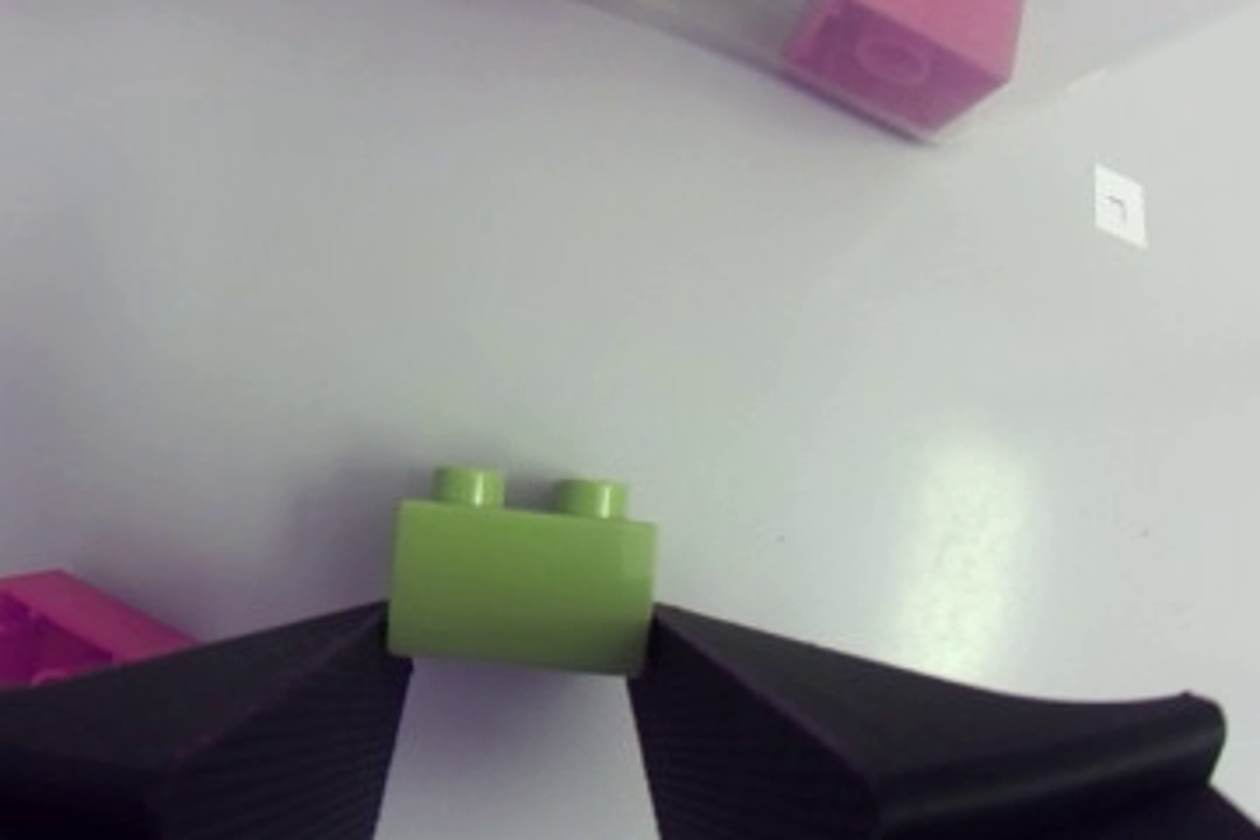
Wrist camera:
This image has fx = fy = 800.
the lime green brick located at (516,582) camera depth:
4 inches
depth to the magenta brick located at (904,33):
4 inches
